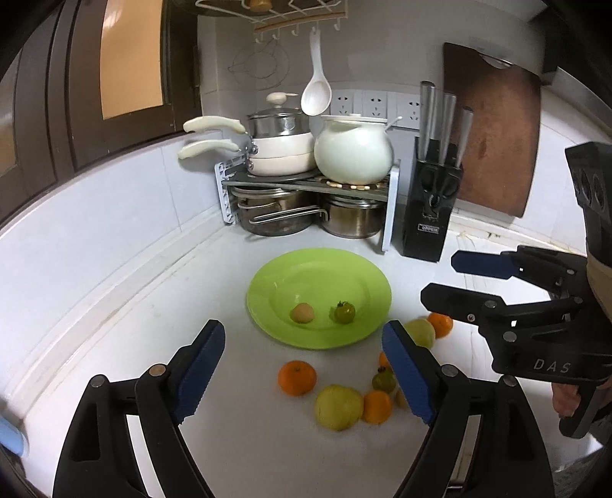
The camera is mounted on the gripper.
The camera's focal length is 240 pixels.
1. Between the point at (382, 386) and the point at (269, 101), what's closest to the camera? Reply in plain English.
Of the point at (382, 386) and the point at (269, 101), the one in front from the camera's view is the point at (382, 386).
2. i need the depth for the point at (369, 131)
Reply in plain English.
The estimated depth of the point at (369, 131) from the camera is 34.8 cm.
3. Okay, the point at (429, 384) versus the point at (293, 352): which one's closer to the camera? Reply in plain English.
In the depth comparison of the point at (429, 384) and the point at (293, 352), the closer one is the point at (429, 384).
4. If I'm looking through this camera, how far away is the point at (308, 361)? Reply in plain English.
Measured from the camera, the point at (308, 361) is 27.6 cm away.
5. From the camera, how far is the point at (291, 353)? Reply in plain English.
The distance between the lens and the point at (291, 353) is 28.6 cm.
6. distance from the point at (291, 353) to the point at (308, 361)? Reply in plain English.
Taking depth into account, the point at (291, 353) and the point at (308, 361) are 2.5 cm apart.
7. If I drew a straight line from the point at (429, 384) to the point at (269, 101), how long would it be? Reply in plain English.
From the point at (429, 384) to the point at (269, 101) it is 54.9 cm.
